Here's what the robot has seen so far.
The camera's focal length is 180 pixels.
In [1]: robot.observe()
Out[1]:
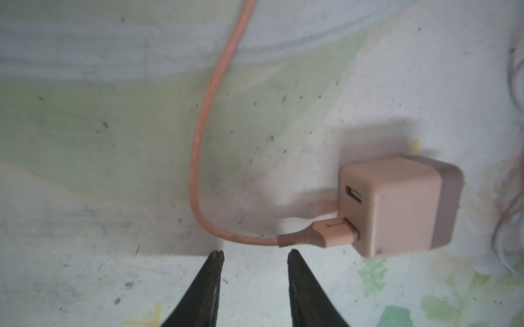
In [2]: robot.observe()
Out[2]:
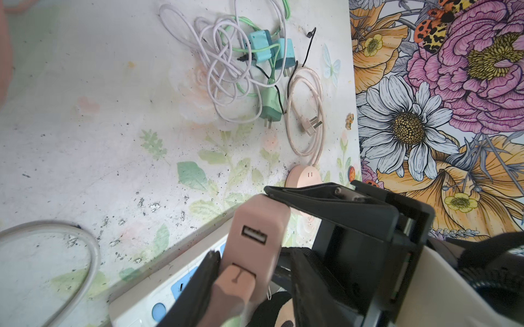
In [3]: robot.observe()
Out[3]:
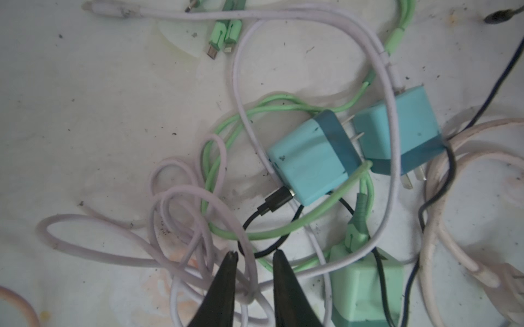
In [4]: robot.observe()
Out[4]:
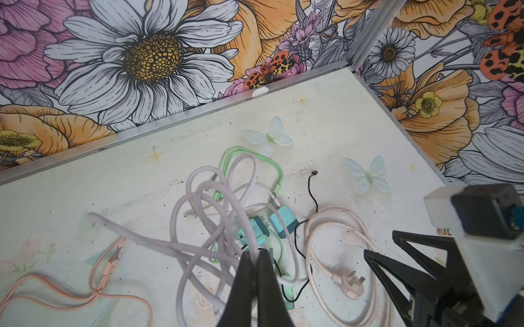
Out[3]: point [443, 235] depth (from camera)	14.2 cm
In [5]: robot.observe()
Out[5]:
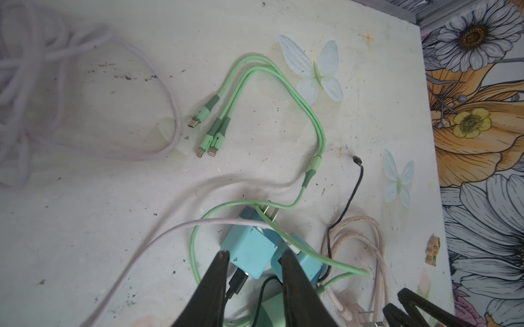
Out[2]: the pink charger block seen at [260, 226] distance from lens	8.5 cm
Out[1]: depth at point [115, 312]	10.1 cm
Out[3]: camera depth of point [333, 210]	13.8 cm
